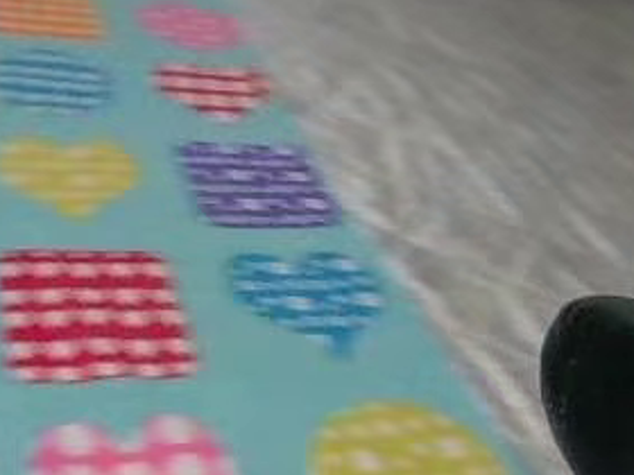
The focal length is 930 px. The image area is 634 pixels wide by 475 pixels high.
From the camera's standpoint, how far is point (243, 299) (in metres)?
0.702

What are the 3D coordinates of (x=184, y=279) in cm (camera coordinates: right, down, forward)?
(-10.2, 3.2, 70.1)

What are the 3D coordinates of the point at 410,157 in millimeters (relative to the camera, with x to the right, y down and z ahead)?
(93, -81, 956)

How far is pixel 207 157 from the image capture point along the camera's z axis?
0.857m

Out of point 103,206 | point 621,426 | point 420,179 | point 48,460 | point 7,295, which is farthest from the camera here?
point 420,179

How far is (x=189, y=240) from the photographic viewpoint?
744mm

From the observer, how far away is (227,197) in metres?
0.809

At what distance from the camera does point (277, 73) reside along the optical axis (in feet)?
3.440

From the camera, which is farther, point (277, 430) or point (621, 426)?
point (277, 430)

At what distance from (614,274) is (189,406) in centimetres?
43.9

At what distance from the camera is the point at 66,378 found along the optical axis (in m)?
0.586

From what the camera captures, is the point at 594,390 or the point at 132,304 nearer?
the point at 594,390

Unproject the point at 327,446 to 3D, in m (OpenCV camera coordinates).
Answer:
(0.006, 0.136, 0.599)

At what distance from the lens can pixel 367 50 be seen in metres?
1.163

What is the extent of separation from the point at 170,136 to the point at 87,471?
1.353 ft

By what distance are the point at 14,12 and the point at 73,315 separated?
494 mm

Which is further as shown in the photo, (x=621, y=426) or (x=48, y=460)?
(x=48, y=460)

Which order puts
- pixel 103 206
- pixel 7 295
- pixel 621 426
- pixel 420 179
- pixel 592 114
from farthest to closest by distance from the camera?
1. pixel 592 114
2. pixel 420 179
3. pixel 103 206
4. pixel 7 295
5. pixel 621 426

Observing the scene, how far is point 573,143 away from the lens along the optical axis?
1073 mm

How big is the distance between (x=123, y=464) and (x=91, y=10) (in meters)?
0.661

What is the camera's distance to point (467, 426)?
64.7 cm

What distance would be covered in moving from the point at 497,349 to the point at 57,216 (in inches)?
14.17
